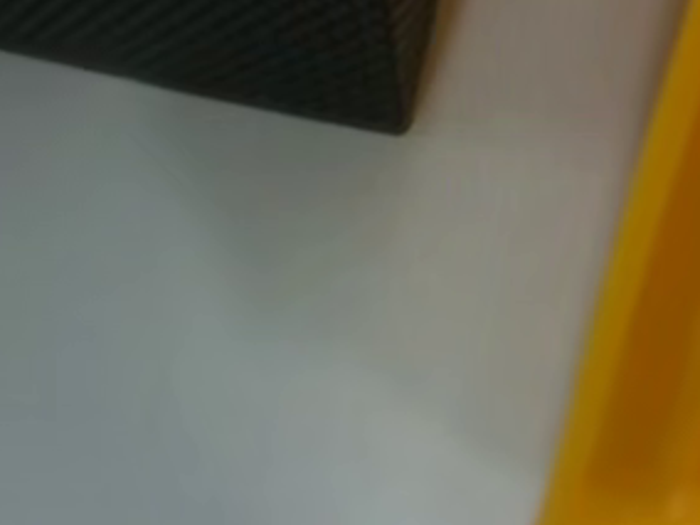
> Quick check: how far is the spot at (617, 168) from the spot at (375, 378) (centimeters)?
About 4.3 cm.
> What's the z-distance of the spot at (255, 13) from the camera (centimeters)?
About 16.6 cm.
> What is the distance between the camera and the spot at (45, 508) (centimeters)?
About 19.9 cm.
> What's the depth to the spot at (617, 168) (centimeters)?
About 20.1 cm.
